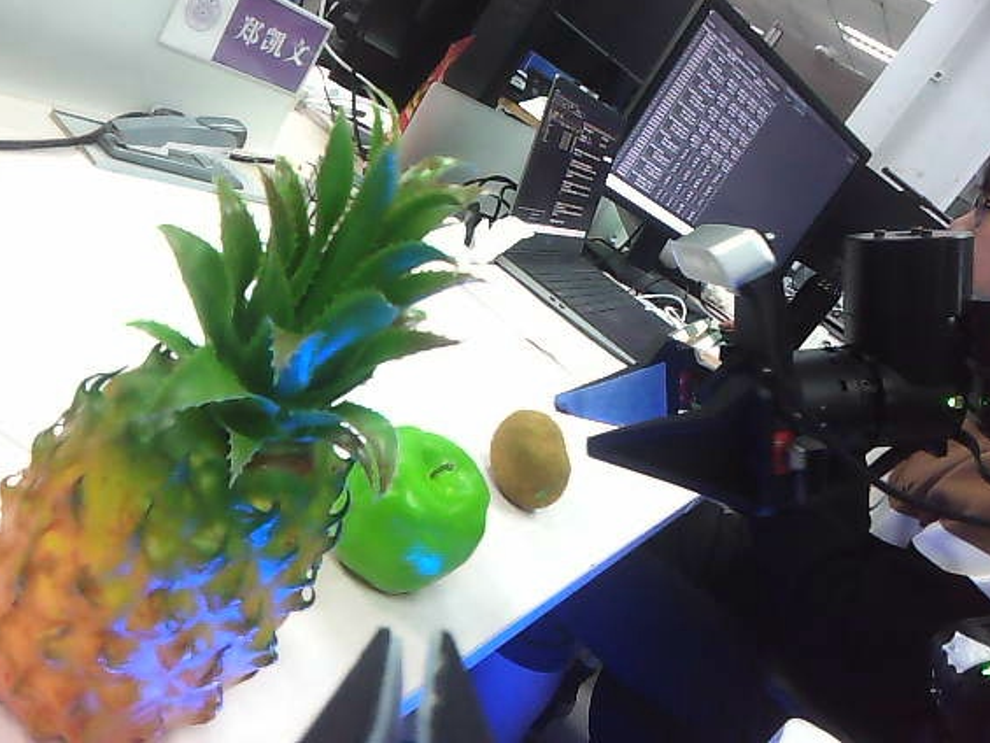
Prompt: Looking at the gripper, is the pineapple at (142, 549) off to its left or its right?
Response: For the pineapple at (142, 549), it's left.

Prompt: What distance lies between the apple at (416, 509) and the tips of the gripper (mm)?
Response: I estimate 292 mm.

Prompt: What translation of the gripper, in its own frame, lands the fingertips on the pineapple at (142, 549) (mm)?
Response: It's 85 mm to the left, 77 mm down and 92 mm forward in the gripper's frame.

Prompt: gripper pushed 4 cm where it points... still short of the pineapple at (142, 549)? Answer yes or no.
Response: Yes.

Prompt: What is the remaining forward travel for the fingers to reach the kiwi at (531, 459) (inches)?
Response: 14.2 in more.

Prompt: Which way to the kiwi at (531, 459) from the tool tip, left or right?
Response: I'd say right.

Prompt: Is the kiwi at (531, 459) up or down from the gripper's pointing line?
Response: In the gripper's own frame, the vertical direction toward the kiwi at (531, 459) is down.

